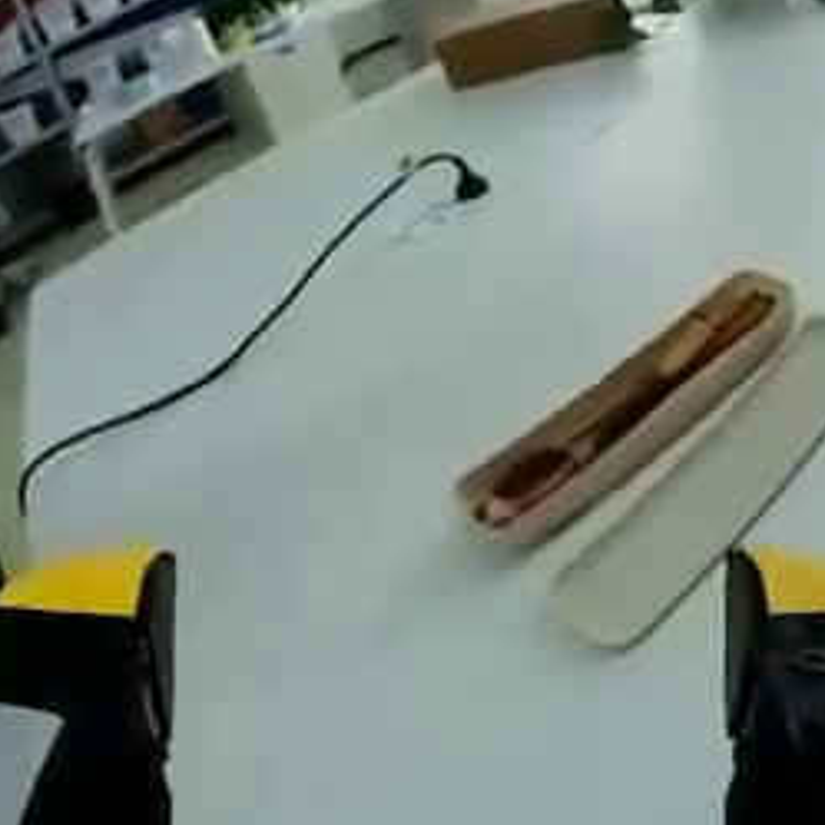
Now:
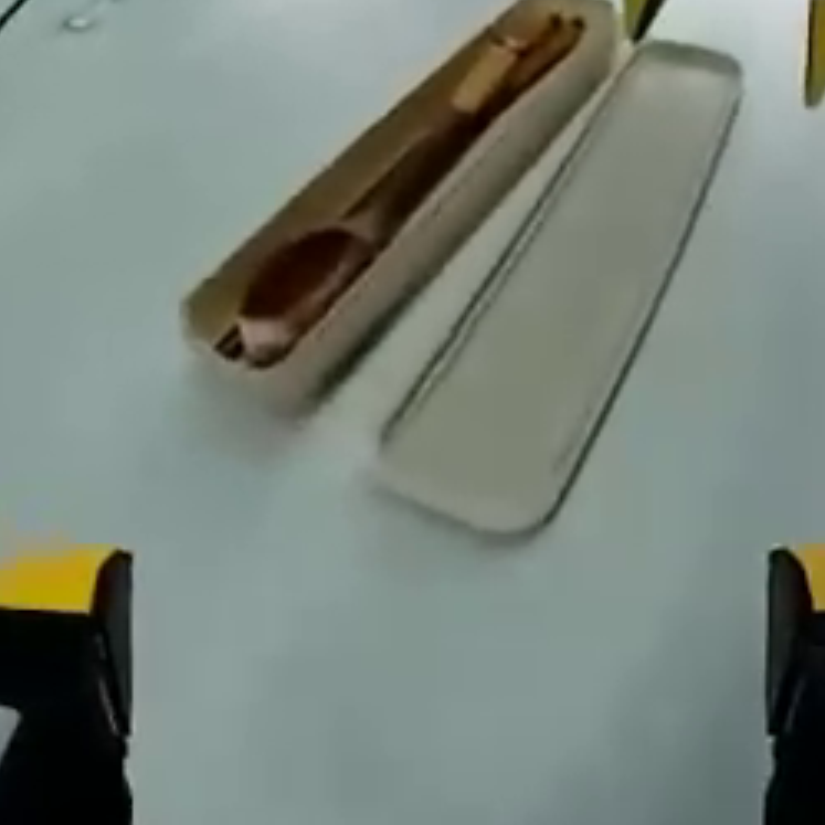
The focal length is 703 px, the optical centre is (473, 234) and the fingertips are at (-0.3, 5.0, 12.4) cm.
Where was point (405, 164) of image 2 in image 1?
[617, 407]
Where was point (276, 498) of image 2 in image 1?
[488, 621]
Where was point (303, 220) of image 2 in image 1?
[542, 440]
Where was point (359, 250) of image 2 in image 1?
[573, 464]
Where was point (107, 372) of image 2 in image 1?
[398, 519]
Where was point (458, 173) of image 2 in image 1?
[658, 413]
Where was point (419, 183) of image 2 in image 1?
[624, 421]
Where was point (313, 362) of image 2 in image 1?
[526, 532]
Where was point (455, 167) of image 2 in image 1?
[655, 409]
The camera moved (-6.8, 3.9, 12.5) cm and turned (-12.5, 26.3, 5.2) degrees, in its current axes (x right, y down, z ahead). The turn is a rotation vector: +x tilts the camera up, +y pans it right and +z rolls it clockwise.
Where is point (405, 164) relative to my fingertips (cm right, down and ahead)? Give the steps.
In image 1: (617, 407)
Lens distortion: too large to triangulate
Estimated depth ≈ 26.7 cm
Right of the camera = (x − centre x) × depth ÷ focal length = (405 − 473) × 26.7 ÷ 703 = -2.6 cm
Down from the camera = (y − centre y) × depth ÷ focal length = (164 − 234) × 26.7 ÷ 703 = -2.7 cm
From the fingertips = (right, down, depth) − fingertips = (-2.6, -2.7, 26.7) − (-0.3, 5.0, 12.4) = (-2.3, -7.7, 14.3) cm
Is that point where the fingertips would close? no
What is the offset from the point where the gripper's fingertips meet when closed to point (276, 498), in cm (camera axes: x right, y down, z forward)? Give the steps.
In image 1: (488, 621)
Lens distortion: too large to triangulate
Estimated depth ≈ 19.0 cm
Right of the camera ≈ -5.8 cm
Down from the camera ≈ 7.7 cm
From the fingertips = (right, down, depth) − fingertips = (-5.8, 7.7, 19.0) − (-0.3, 5.0, 12.4) = (-5.5, 2.7, 6.6) cm
Is that point where the fingertips would close? no
